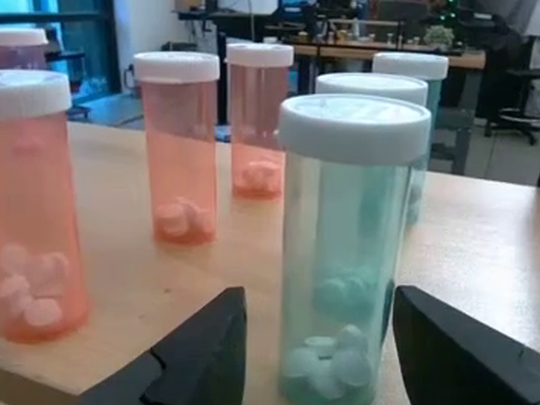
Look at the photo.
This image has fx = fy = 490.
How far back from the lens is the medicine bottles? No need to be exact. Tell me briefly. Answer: Roughly 9 centimeters from the viewpoint.
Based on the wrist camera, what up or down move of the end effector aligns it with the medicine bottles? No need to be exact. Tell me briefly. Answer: Looks like 2 centimeters up.
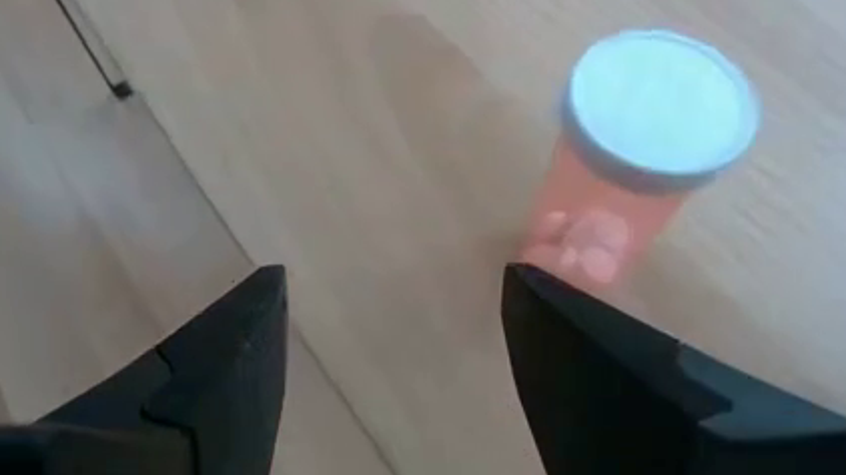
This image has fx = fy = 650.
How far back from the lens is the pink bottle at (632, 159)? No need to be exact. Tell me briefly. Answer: Roughly 9 centimeters from the viewpoint.
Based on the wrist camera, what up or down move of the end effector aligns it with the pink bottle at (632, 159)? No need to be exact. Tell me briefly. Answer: Looks like 3 centimeters up.
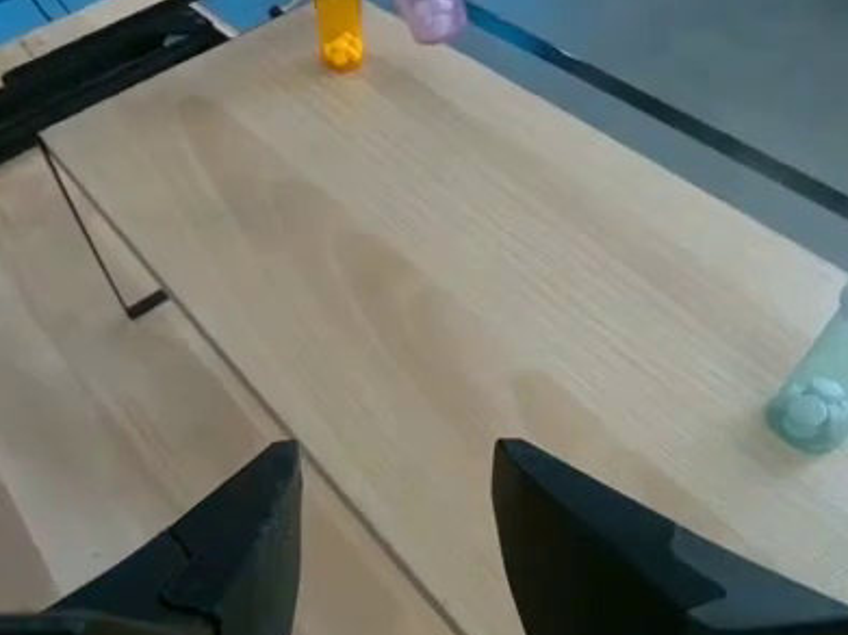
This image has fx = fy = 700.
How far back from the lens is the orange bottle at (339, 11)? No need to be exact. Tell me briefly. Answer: Roughly 34 centimeters from the viewpoint.
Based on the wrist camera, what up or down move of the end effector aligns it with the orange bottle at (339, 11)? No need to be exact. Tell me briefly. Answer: Looks like 9 centimeters up.
